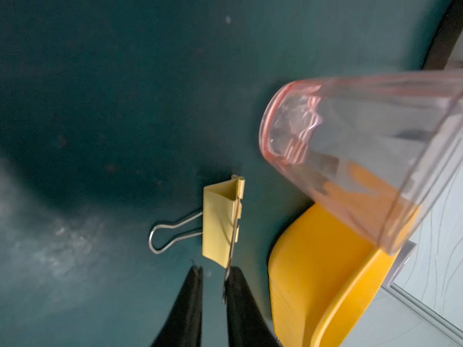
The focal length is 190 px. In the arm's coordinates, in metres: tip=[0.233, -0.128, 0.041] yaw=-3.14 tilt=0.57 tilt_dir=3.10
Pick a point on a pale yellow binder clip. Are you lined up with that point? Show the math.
Pale yellow binder clip: pixel (217, 211)
Where the gripper would land: (185, 230)
Error right in the image ≈ 0.013 m
Error up in the image ≈ 0.020 m
Image right, in the arm's axes = (cos(yaw), sin(yaw)) = (cos(-3.14), sin(-3.14)) = (-1.000, -0.002)
Image up, in the arm's axes = (-sin(yaw), cos(yaw)) = (0.002, -1.000)
Move = error right × image right + error up × image up = 0.013 × (-1.000, -0.002) + 0.020 × (0.002, -1.000) = (-0.013, -0.020) m
Goal = tip + move = (0.233, -0.128) + (-0.013, -0.020) = (0.220, -0.148) m
Distance to move = √((-0.013)² + (-0.020)²) = 0.024 m
Lined up (within 0.02 m)? 0.024 ≥ 0.02, so no
